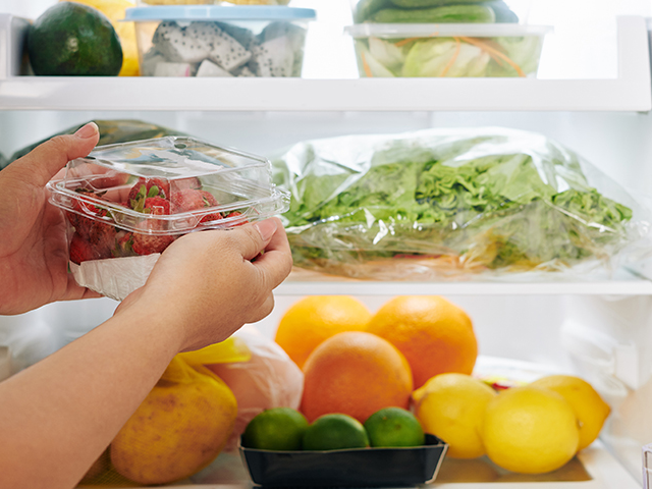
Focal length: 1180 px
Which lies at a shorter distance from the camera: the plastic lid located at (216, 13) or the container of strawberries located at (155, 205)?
the container of strawberries
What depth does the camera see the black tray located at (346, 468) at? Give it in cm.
96.1 cm
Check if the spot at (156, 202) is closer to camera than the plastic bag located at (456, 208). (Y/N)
Y
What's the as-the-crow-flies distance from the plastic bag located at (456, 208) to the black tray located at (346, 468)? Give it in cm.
23.4 cm
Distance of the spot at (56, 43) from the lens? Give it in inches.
38.2 in
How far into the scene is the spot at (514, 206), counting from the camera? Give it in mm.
995 mm
